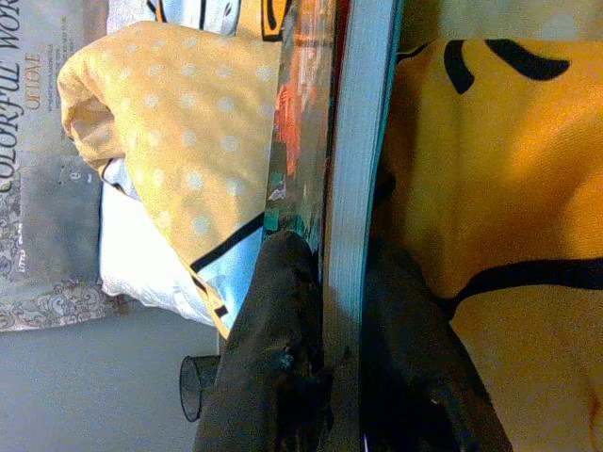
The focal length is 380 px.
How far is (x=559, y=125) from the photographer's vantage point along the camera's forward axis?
0.07m

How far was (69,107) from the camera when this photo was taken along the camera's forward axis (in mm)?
297

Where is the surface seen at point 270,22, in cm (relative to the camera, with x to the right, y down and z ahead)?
(-1.8, -12.3, 23.2)

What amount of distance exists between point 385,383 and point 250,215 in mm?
129

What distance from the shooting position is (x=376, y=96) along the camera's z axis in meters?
0.07

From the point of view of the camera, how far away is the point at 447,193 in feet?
0.29

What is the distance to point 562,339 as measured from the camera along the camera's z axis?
8.2cm

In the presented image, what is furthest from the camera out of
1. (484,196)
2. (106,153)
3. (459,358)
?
(106,153)

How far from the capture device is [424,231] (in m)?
0.09

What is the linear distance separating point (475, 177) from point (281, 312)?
52 mm

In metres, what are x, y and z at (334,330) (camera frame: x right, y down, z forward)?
(0.006, 0.019, 0.069)

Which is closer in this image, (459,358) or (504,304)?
(459,358)

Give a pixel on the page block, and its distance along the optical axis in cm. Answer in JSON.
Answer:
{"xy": [356, 141], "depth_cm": 6.8}

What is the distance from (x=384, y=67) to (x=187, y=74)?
18.6 centimetres

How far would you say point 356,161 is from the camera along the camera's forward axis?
0.07 meters

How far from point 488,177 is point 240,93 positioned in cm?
16.1

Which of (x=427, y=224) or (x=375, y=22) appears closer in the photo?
(x=375, y=22)

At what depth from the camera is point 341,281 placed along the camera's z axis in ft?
0.23
